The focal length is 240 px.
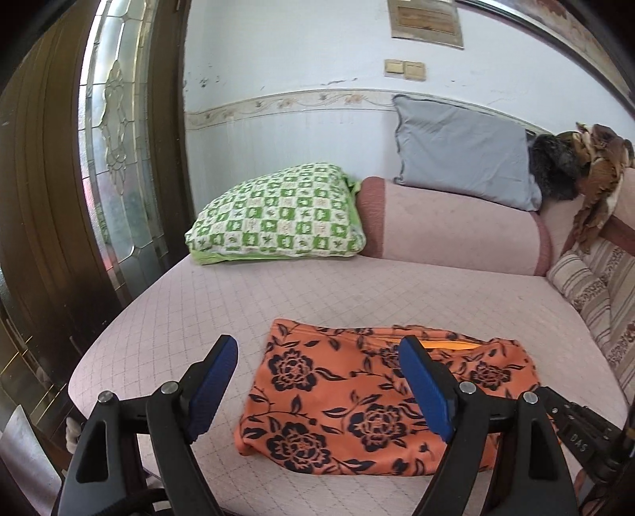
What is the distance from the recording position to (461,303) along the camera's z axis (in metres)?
0.522

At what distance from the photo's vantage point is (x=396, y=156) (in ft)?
2.881

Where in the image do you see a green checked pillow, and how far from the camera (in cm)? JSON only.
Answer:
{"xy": [278, 218], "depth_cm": 64.1}

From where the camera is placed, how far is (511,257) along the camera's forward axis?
0.646 metres

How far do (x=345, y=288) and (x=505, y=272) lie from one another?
0.593 metres

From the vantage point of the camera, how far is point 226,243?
62.7 centimetres

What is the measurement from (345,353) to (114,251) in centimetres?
93.7

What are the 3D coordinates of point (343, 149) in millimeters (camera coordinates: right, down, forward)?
(112, -518, 922)

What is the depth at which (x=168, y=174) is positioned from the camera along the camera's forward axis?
926 millimetres

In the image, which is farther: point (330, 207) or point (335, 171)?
point (335, 171)

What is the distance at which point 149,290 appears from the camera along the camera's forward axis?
22.40 inches

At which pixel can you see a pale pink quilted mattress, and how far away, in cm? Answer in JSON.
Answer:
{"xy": [318, 294], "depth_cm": 56.3}

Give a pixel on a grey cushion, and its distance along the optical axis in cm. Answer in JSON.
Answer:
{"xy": [460, 155], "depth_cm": 69.3}

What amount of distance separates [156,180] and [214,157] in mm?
337

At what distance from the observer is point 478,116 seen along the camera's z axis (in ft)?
2.062

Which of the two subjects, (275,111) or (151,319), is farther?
(275,111)

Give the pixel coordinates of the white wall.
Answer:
(298,52)

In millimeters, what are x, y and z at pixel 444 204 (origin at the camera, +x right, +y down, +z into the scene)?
(426, -227, 708)

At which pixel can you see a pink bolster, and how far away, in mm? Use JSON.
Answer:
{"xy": [457, 226], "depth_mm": 682}

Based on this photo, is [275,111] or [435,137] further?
[275,111]

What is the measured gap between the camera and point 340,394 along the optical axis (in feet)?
0.962

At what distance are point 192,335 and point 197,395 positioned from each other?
419mm
